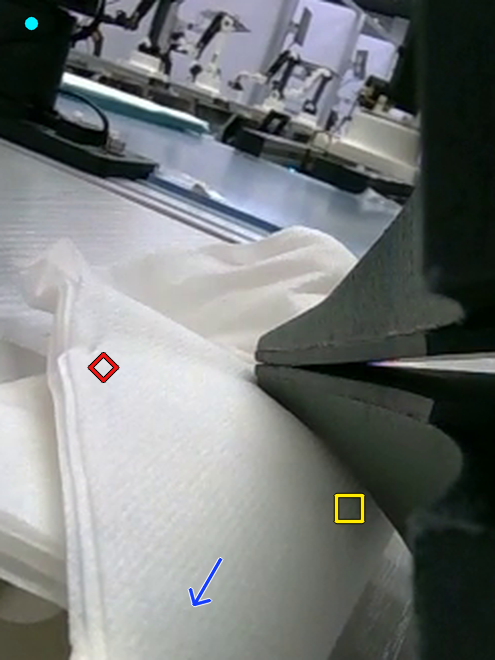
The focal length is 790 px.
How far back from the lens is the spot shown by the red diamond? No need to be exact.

118 mm

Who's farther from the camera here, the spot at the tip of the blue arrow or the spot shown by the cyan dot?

the spot shown by the cyan dot

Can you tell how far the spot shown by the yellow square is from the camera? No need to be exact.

113 mm

